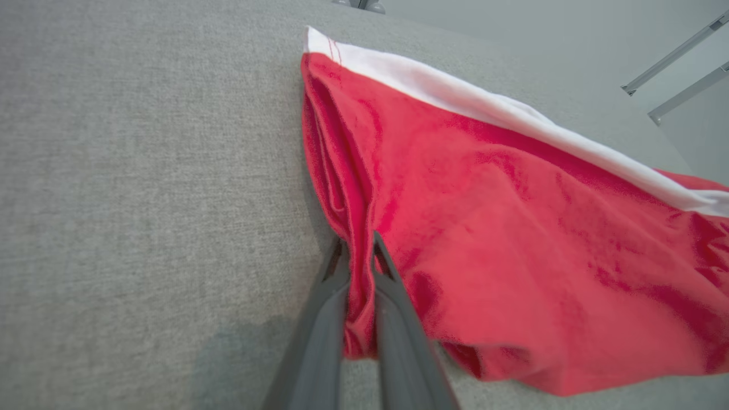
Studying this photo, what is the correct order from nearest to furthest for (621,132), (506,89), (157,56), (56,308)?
(56,308) → (157,56) → (506,89) → (621,132)

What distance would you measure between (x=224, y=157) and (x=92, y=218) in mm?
51

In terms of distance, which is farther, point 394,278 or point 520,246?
point 520,246

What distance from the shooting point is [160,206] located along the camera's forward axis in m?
0.103

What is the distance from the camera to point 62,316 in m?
0.080

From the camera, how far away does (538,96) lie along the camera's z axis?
0.267m

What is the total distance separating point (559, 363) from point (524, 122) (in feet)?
0.455

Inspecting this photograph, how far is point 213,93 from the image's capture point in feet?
0.442

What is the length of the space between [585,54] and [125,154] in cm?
105.8

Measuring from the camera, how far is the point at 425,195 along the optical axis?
14.1 cm

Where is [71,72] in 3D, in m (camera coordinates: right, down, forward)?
(-0.131, -0.066, 0.116)

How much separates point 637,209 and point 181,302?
264 mm

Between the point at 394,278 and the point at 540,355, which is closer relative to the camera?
the point at 394,278

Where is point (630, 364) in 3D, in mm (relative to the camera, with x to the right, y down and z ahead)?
(128, 70, 127)

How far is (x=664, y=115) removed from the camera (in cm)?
87.4

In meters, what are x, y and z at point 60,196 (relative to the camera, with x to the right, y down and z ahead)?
(-0.107, -0.008, 0.093)

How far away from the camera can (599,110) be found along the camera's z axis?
31.6 centimetres

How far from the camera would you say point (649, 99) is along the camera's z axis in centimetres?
90.3

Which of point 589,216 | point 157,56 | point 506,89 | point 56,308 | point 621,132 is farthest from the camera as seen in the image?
point 621,132

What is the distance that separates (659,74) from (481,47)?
3.579ft

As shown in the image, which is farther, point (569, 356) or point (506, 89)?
point (506, 89)

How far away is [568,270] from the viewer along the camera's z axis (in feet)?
0.470

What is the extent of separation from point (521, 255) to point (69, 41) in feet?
0.800
